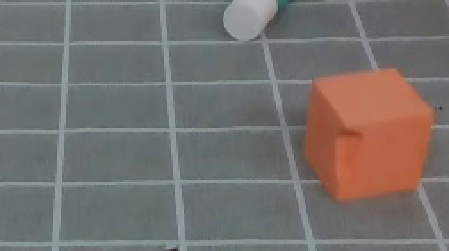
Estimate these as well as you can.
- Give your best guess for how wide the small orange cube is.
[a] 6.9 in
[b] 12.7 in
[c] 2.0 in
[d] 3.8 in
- c
